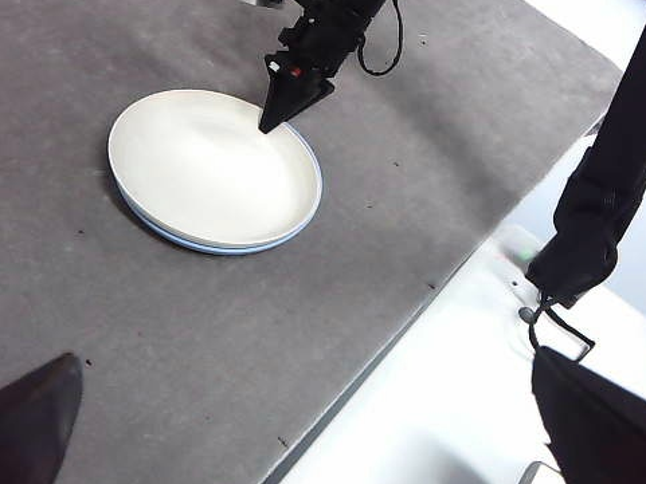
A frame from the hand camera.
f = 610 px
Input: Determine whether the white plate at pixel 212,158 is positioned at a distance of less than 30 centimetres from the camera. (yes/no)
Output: No
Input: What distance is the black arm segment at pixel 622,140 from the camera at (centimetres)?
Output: 52.2 centimetres
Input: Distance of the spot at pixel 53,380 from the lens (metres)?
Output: 0.110 metres
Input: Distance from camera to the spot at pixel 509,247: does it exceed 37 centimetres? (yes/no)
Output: Yes
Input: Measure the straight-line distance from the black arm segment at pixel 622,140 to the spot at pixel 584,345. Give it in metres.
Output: 0.205 metres
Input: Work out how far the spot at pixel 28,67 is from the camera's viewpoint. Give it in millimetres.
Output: 618 millimetres
